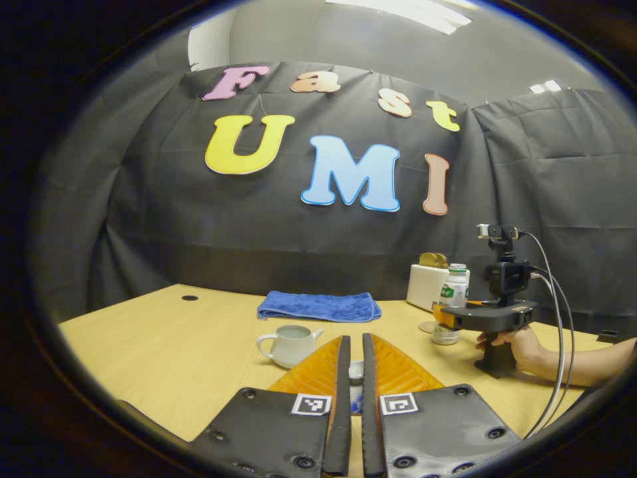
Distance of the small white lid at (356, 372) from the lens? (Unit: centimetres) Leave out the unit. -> 8.8
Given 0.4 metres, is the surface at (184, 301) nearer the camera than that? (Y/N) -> N
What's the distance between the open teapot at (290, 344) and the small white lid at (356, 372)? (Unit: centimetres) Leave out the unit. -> 25.5
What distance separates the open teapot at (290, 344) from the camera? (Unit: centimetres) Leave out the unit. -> 30.5
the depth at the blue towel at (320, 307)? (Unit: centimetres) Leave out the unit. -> 58.6
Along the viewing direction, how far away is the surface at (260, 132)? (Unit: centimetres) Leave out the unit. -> 77.5
